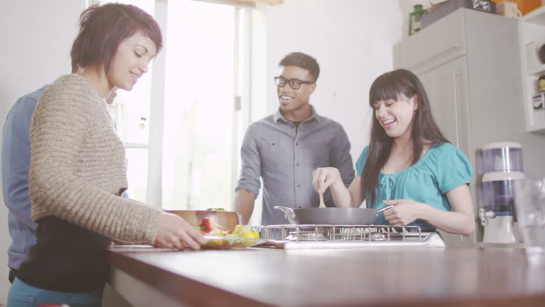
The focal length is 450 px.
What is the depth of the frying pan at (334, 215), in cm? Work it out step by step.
Edge pixels: (274, 209), (382, 212)
Actual size ≈ 21.8 cm
Size in the image = √((382 − 274)² + (212 − 209)²) = 108 px
Distance from the camera = focal length × actual size / size in the image = 450 × 21.8 / 108 = 90.8 cm
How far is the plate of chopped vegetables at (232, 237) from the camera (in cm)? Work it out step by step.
Edge pixels: (204, 240), (266, 240)
Actual size ≈ 10.8 cm
Size in the image = 266 − 204 = 62 px
Distance from the camera = focal length × actual size / size in the image = 450 × 10.8 / 62 = 78.4 cm
